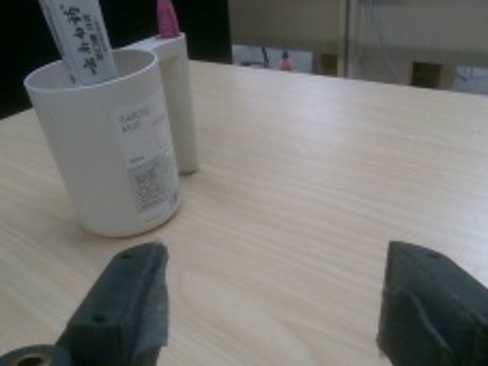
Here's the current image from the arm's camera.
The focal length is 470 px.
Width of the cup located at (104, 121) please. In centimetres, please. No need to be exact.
7 centimetres
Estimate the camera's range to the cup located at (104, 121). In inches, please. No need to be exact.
10 inches
